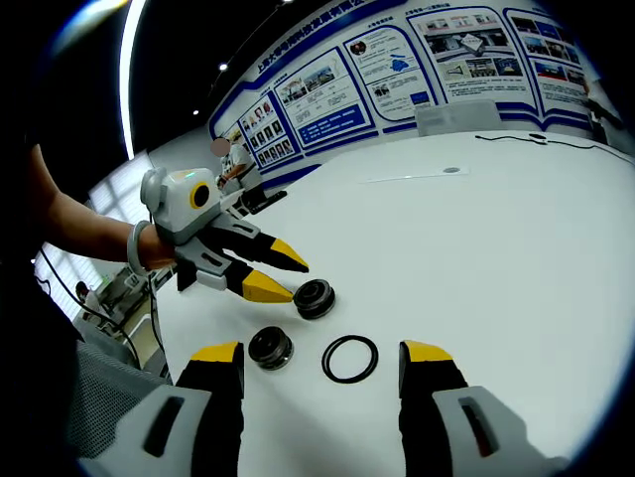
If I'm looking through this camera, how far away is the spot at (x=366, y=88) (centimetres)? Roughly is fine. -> 170 centimetres.
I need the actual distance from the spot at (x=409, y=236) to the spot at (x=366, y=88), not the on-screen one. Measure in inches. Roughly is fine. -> 86 inches.
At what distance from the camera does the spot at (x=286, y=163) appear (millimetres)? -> 3160 millimetres.
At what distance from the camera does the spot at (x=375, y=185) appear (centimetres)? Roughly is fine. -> 47 centimetres.
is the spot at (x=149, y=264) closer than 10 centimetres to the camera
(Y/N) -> N.
